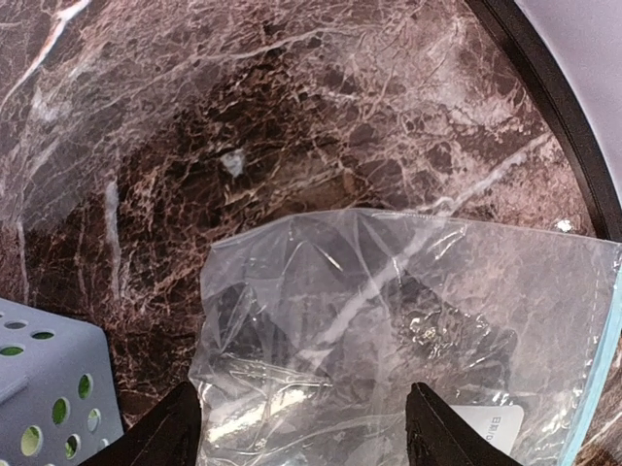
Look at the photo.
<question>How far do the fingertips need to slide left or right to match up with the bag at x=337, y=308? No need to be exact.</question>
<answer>right: 1 cm</answer>
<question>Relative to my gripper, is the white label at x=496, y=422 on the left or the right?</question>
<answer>right</answer>
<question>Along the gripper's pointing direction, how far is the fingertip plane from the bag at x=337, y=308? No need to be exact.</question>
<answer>approx. 2 cm</answer>
